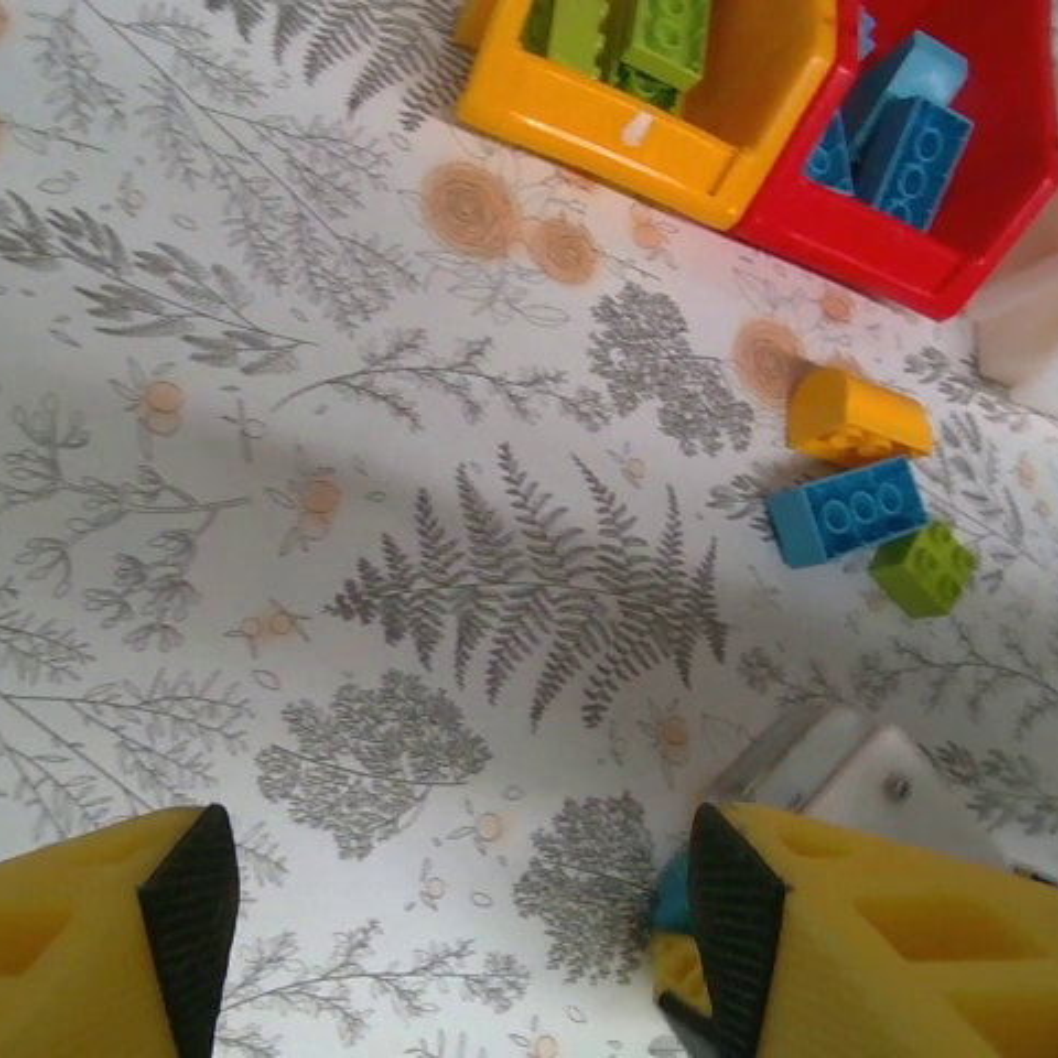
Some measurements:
Printing this photo line by line beginning at the top, would the blue brick at [920, 142] start printing earlier than the blue lego at [847, 512]?
Answer:
yes
If a hook dragged the lime green lego at [926, 571] horizontally until it lined up with the picture's centre, would it move right or left?
Answer:
left
Would a gripper nudging the lime green lego at [926, 571] straight to the image's closest side edge push it left or right?
Answer:
right
